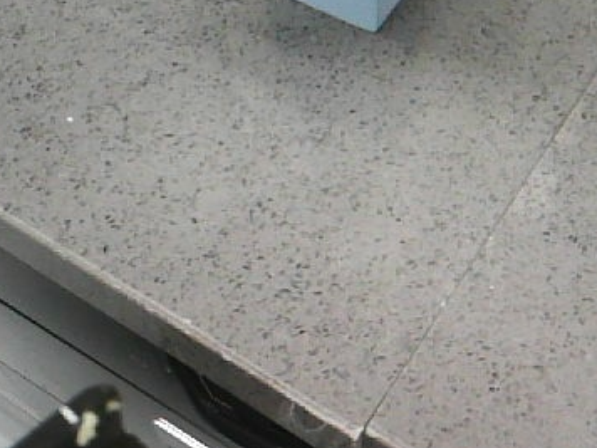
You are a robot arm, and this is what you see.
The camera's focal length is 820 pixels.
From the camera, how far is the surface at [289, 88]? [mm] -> about 371 mm
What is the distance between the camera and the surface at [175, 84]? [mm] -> about 373 mm
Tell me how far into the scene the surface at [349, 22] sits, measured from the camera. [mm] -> about 393 mm
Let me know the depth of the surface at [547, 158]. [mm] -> about 347 mm
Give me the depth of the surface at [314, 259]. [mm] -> about 323 mm
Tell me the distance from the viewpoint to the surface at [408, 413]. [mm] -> about 287 mm
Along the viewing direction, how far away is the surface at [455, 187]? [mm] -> about 340 mm
